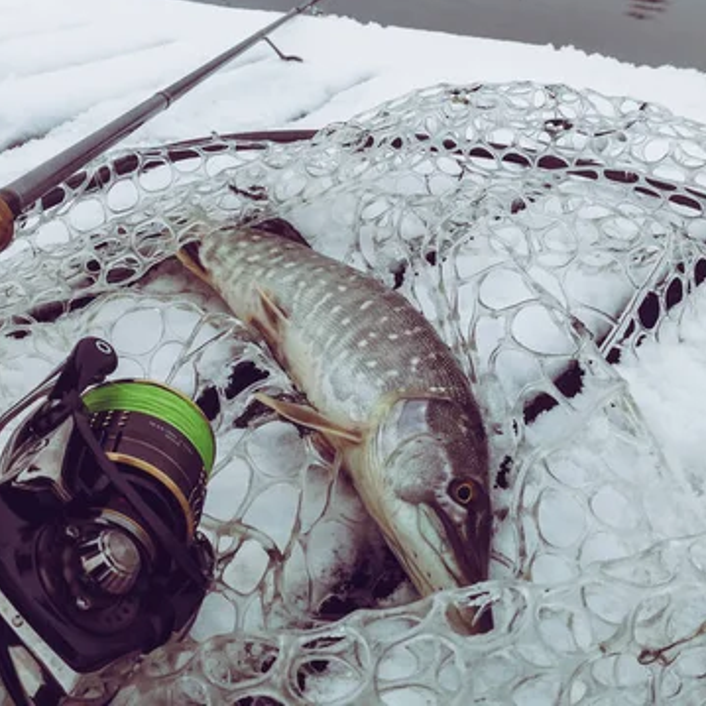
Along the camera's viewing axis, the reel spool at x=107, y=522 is 0.359 m out.
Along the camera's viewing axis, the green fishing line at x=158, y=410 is 0.397 m out.
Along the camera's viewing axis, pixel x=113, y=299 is 0.537 m out.
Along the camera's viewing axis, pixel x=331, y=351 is 0.520 m out.
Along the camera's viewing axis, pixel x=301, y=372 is 0.525 m out.
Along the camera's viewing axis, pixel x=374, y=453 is 0.473 m out.
